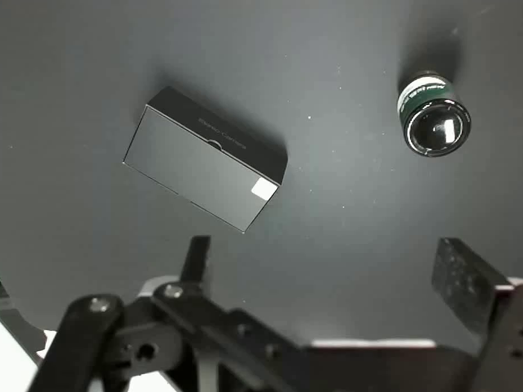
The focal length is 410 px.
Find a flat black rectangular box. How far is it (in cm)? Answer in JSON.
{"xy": [201, 164], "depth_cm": 55.4}
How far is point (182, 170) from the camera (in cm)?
56.5
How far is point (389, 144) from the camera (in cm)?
56.3
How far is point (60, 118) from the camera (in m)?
0.644
